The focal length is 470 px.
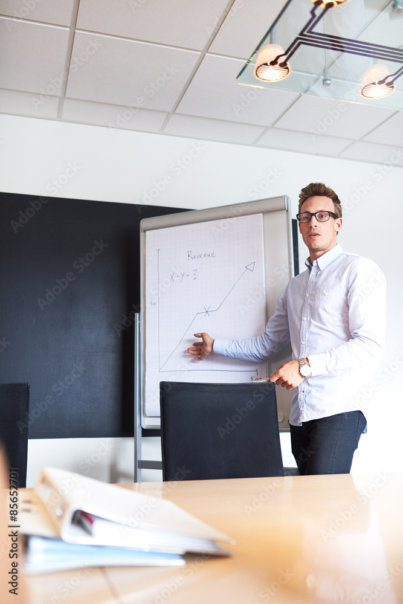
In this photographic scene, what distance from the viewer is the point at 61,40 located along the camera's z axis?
269cm

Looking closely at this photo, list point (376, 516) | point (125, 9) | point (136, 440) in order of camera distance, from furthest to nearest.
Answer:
point (136, 440)
point (125, 9)
point (376, 516)

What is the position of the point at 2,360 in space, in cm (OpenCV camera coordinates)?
(-129, 38, 301)

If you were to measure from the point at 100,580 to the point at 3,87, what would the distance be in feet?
10.8

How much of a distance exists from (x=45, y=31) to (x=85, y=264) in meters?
1.43

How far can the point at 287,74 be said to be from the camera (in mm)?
1643

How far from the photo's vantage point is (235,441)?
61.9 inches

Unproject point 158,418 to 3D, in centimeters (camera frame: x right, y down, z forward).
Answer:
(-26, 71, 286)

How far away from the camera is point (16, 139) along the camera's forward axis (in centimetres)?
335

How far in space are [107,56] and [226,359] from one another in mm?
1963

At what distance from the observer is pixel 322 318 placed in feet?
7.41

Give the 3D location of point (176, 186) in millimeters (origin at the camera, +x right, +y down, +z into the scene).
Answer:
(-200, -906, 3662)

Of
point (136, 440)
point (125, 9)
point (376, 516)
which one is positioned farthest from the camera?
point (136, 440)

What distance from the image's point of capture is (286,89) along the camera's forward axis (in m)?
1.74

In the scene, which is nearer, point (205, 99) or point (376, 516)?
point (376, 516)

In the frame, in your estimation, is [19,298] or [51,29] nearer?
[51,29]

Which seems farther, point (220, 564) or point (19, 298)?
point (19, 298)

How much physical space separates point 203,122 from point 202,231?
3.51ft

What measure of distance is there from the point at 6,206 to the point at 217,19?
1821 mm

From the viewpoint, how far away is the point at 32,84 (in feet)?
10.0

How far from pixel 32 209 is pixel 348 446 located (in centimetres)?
254

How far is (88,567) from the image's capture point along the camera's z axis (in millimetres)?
558

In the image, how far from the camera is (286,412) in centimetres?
266
